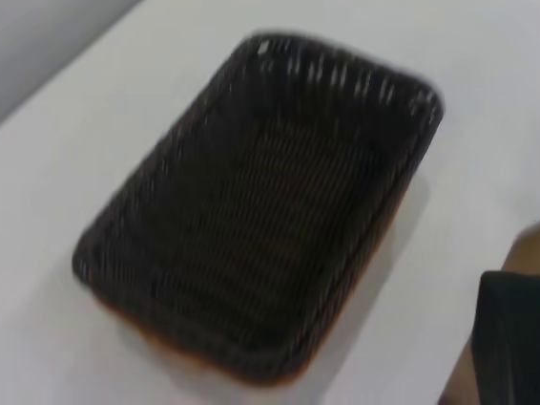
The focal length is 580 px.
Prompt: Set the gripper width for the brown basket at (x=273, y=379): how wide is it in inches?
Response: ~8.8 inches

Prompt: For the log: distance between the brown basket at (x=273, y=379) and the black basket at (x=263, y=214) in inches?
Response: ~8.1 inches

